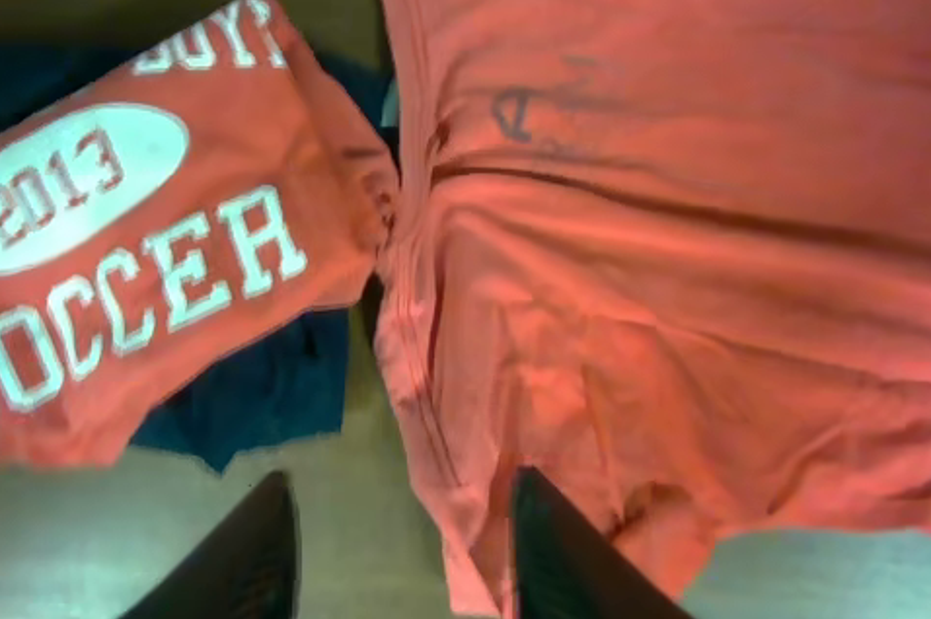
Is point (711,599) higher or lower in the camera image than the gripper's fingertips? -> lower
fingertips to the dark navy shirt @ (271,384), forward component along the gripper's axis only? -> about 20.8 centimeters
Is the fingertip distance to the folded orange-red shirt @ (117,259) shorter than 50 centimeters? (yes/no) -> yes
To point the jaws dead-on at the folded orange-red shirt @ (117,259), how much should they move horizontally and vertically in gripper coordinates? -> left: 14.6 centimeters, down: 5.9 centimeters
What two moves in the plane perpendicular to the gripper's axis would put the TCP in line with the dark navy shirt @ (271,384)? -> left: 7.3 centimeters, down: 12.8 centimeters
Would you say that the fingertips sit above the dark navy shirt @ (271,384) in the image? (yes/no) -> no
